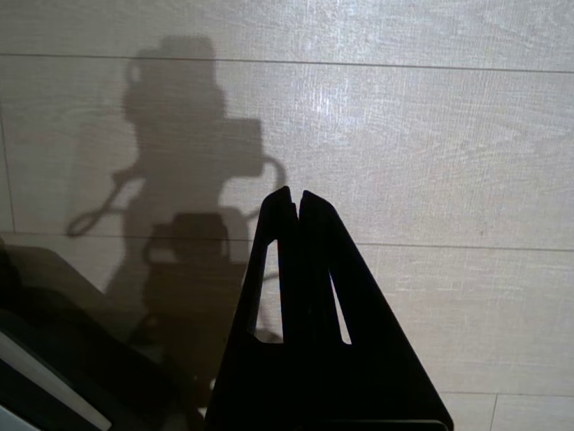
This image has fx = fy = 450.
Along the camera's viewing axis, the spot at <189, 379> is 56.6 centimeters out.
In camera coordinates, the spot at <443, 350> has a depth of 57.1 centimeters.
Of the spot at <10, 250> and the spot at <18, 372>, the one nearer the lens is the spot at <18, 372>.
